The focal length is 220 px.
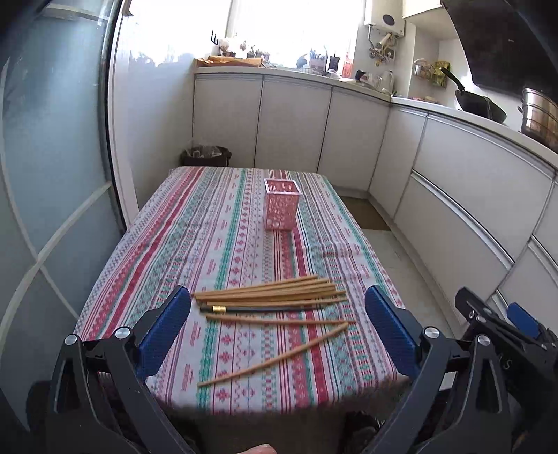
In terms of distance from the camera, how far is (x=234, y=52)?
4.178 feet

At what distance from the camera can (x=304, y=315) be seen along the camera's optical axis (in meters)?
0.321

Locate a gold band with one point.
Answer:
(219,308)

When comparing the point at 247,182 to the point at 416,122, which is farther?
the point at 416,122

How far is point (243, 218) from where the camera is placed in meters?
0.535

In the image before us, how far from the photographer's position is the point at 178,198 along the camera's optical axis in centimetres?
56.2

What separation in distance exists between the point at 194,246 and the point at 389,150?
1230 mm

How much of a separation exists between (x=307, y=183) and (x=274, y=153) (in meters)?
0.585

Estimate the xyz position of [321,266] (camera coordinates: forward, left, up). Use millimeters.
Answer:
(423, -84, -76)

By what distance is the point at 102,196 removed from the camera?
1.075ft

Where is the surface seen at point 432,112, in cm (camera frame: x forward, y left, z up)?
(71.4, -73.2, 55.1)

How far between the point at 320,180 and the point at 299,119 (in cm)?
55.9

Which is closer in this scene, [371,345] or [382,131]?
[371,345]

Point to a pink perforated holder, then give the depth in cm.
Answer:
(280, 204), 47.1 cm

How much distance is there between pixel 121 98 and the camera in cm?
29.9

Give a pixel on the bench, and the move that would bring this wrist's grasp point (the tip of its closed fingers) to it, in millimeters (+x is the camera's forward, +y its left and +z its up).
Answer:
(241, 390), offset (77, 47, -166)

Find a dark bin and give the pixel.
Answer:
(206,157)

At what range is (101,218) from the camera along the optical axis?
1.097ft

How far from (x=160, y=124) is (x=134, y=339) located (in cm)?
92.6

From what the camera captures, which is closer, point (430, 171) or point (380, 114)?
point (430, 171)

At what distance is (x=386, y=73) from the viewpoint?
126.5 centimetres
